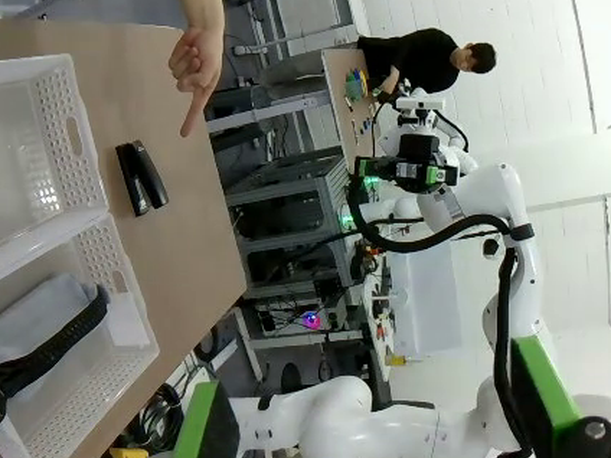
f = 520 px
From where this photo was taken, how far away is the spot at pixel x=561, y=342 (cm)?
354.2 cm
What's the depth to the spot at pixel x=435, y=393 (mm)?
3327 mm
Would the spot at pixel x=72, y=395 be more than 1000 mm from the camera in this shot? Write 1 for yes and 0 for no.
0
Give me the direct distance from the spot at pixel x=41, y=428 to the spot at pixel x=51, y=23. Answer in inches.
21.6 in
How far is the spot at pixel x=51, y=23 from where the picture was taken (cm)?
66.0 cm
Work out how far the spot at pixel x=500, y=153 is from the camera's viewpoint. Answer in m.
3.411 m
